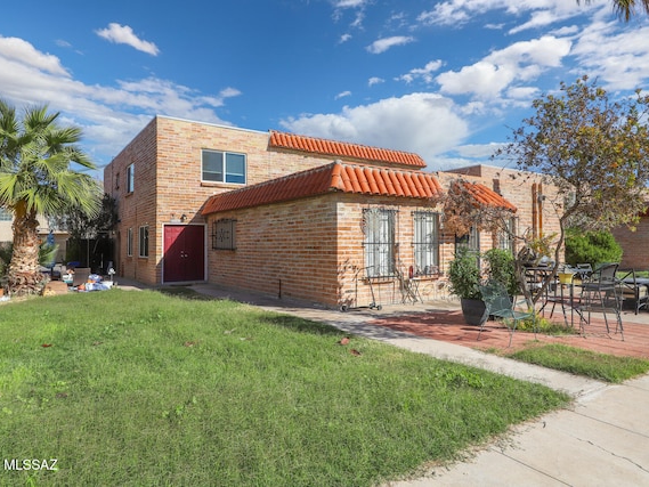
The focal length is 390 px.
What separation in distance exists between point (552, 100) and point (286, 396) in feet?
19.6

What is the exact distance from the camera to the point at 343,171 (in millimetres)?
8986

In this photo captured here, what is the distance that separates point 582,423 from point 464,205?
4.98 m

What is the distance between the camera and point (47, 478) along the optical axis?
2446 mm

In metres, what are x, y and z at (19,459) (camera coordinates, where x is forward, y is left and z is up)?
(2.67, 2.07, -1.47)

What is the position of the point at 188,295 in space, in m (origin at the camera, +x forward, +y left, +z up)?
(11.33, 3.91, -1.51)

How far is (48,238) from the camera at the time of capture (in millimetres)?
19967

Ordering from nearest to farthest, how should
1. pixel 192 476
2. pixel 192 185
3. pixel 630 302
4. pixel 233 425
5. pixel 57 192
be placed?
pixel 192 476 → pixel 233 425 → pixel 630 302 → pixel 57 192 → pixel 192 185

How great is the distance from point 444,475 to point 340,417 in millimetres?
931

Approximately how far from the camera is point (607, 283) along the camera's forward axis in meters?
7.14

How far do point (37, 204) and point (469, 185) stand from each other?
37.6 feet

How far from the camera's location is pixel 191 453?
272 centimetres

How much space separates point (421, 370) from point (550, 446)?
65.0 inches

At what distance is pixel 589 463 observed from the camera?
107 inches

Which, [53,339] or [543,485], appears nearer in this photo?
[543,485]

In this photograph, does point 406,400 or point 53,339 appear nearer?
point 406,400

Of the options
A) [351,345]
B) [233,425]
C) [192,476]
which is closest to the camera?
[192,476]

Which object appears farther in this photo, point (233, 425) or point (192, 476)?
point (233, 425)

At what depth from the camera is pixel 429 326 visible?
23.7ft

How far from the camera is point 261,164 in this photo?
16284 mm

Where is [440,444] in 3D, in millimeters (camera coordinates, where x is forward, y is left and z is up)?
(2899, -854, -1474)

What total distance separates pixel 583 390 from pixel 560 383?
0.22m

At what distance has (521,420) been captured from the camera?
133 inches
